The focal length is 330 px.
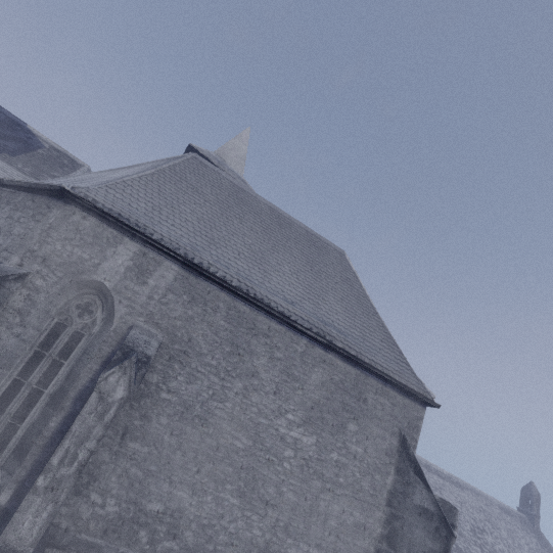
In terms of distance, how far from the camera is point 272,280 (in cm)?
870

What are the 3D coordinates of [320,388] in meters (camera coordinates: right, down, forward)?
(1.05, 2.68, 7.77)

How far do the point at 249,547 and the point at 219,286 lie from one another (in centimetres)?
530

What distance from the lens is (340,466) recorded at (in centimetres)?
747

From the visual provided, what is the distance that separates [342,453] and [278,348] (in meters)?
2.85

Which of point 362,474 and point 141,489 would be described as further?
point 362,474

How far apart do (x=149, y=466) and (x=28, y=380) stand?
2798 millimetres

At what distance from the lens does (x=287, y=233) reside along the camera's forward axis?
11306 millimetres

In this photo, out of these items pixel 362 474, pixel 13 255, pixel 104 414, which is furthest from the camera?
pixel 362 474

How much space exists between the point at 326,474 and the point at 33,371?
6.43 m

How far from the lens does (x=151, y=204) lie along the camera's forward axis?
8158 mm

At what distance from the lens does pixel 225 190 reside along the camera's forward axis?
11.0 meters

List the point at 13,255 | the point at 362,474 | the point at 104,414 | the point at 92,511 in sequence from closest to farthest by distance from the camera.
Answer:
the point at 104,414 < the point at 92,511 < the point at 13,255 < the point at 362,474

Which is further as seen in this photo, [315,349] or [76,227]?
[315,349]

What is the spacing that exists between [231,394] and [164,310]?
2.32m

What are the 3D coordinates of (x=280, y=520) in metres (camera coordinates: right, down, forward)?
(0.09, 5.07, 6.73)

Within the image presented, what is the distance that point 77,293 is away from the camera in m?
6.65

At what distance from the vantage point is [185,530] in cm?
610

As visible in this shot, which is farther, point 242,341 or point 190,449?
point 242,341

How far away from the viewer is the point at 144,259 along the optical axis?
7091 millimetres

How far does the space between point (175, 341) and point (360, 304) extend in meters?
6.15

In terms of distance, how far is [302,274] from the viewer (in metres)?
9.89

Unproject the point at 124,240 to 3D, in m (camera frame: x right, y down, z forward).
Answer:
(-3.29, -0.77, 7.03)
